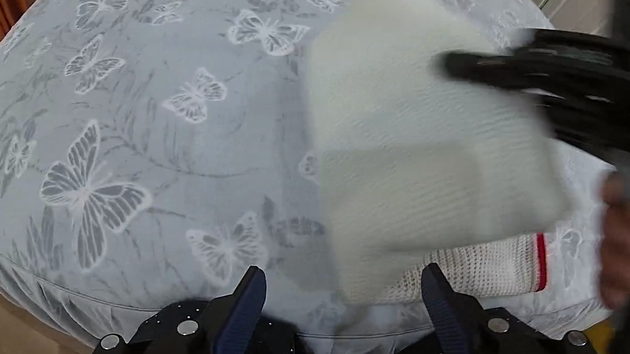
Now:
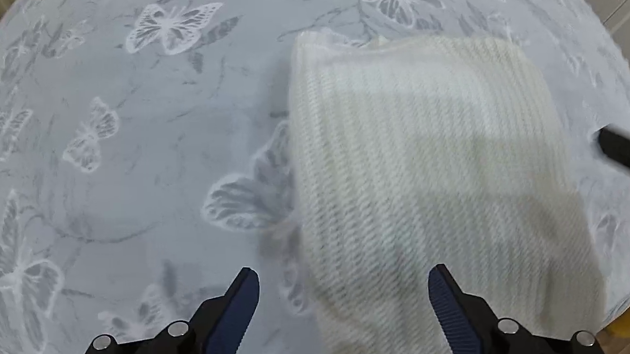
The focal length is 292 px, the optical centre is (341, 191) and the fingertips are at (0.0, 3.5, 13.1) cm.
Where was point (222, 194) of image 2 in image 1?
[314, 159]
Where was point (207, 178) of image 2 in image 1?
[303, 146]
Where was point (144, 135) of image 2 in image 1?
[251, 107]
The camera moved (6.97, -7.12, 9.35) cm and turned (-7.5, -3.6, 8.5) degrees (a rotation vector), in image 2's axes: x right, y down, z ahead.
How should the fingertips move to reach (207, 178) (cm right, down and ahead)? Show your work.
Same point in image 1: (303, 146)
Lens distortion: too large to triangulate
Depth: about 20.2 cm
Right of the camera: about -10.1 cm
Down from the camera: about -0.9 cm
From the fingertips = (right, down, depth) - fingertips = (-10.1, -0.9, 20.2) - (0.0, 3.5, 13.1) = (-10.1, -4.4, 7.1) cm
Between the fingers? no
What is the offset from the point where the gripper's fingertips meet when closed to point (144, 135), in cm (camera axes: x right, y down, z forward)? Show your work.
Same point in image 1: (251, 107)
Lens distortion: too large to triangulate
Depth: about 20.3 cm
Right of the camera: about -16.7 cm
Down from the camera: about -4.7 cm
From the fingertips = (right, down, depth) - fingertips = (-16.7, -4.7, 20.3) - (0.0, 3.5, 13.1) = (-16.7, -8.2, 7.2) cm
Between the fingers? no
